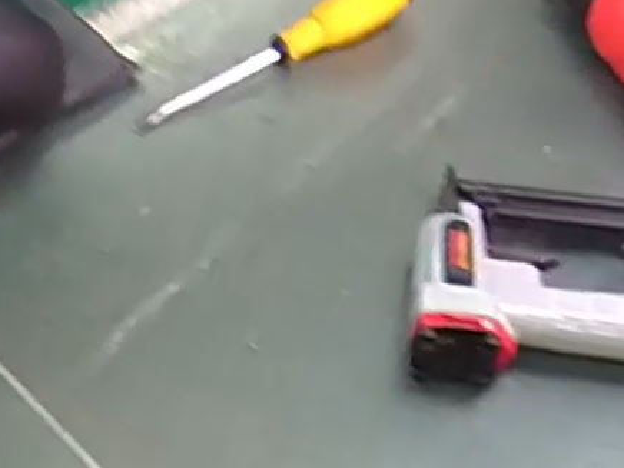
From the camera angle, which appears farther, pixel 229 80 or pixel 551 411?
pixel 229 80

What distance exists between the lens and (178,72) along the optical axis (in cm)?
70.9

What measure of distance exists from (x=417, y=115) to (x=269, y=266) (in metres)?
0.161

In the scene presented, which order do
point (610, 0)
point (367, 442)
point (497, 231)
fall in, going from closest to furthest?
point (367, 442), point (497, 231), point (610, 0)

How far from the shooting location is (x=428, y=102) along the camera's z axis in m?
0.675

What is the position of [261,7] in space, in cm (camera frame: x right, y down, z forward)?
(-3.9, -17.3, 74.9)

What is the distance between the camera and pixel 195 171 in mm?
632

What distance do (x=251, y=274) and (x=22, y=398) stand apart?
14.6 centimetres

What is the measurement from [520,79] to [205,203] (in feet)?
0.788

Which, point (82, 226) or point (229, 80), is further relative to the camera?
point (229, 80)

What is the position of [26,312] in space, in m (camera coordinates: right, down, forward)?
(-0.162, 0.044, 0.558)

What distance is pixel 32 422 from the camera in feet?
1.695

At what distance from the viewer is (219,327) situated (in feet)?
1.827

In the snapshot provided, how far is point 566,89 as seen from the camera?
0.689 meters

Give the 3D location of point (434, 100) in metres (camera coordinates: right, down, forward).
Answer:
(0.083, -0.091, 0.677)

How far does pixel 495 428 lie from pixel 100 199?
273 mm

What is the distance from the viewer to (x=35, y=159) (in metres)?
0.625

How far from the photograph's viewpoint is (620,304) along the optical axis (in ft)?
1.746

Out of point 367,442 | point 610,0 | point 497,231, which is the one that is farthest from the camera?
point 610,0

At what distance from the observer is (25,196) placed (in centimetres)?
60.6

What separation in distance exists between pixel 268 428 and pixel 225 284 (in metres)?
0.098

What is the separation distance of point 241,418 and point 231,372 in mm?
29

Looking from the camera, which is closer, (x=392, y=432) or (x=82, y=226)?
(x=392, y=432)
